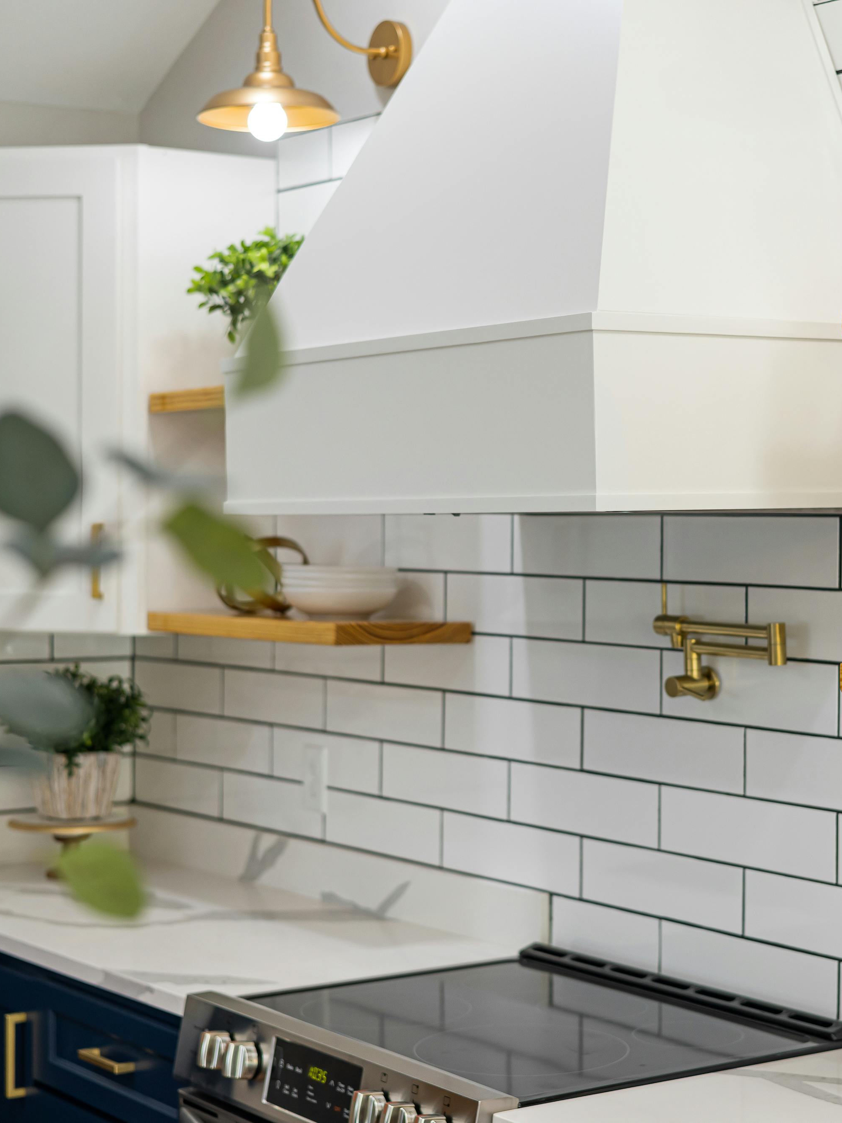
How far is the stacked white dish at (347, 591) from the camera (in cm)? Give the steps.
Edges: (281, 588), (397, 592)
Physical size ≈ 20.1 cm
Apparent size = √((397 - 281)² + (592 - 588)²) = 116 px
Focal length ≈ 1590 px
Depth = focal length × physical size / apparent size = 1590 × 20.1 / 116 = 275.5 cm
